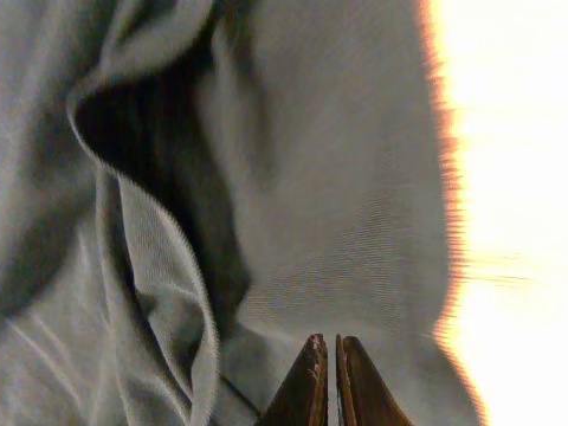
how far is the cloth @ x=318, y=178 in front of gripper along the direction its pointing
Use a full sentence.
The forward offset of the cloth @ x=318, y=178 from the gripper's fingertips along the tool axis is 0.063 meters.
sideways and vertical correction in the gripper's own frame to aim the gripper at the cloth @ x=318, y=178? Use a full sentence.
In the gripper frame, pointing the fingers straight at the cloth @ x=318, y=178 calls for a shift of 0.008 meters to the left and 0.023 meters up.
